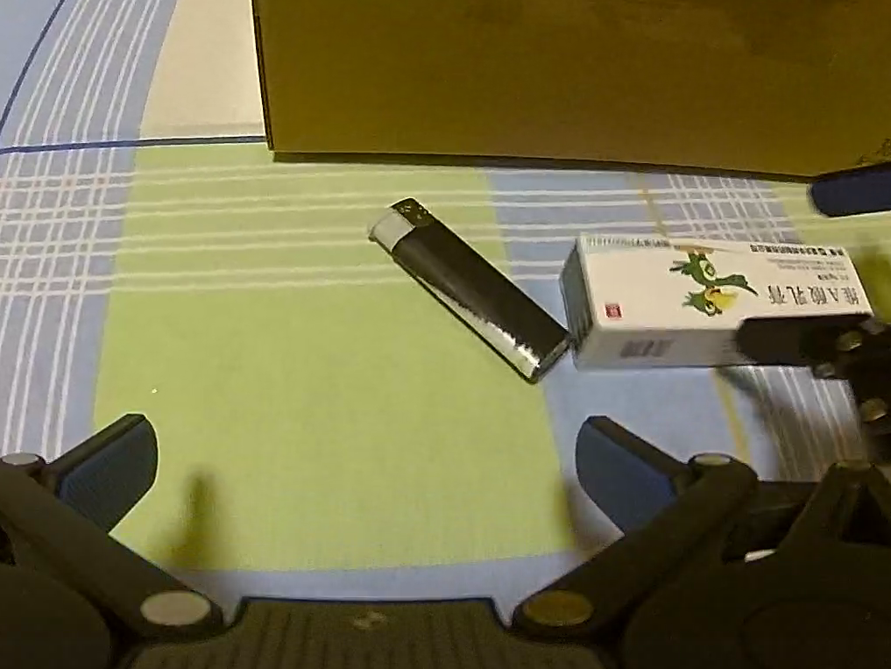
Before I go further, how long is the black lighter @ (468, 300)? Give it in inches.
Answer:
3.2 inches
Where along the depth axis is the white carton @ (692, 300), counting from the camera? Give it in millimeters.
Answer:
199 millimeters
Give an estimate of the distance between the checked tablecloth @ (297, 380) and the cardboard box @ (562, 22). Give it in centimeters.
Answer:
14.8 centimeters
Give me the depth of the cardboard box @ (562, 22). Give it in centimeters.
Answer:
20.3 centimeters
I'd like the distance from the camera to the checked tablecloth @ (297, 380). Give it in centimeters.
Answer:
20.7 centimeters
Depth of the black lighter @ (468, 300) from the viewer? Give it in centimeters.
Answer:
22.0 centimeters
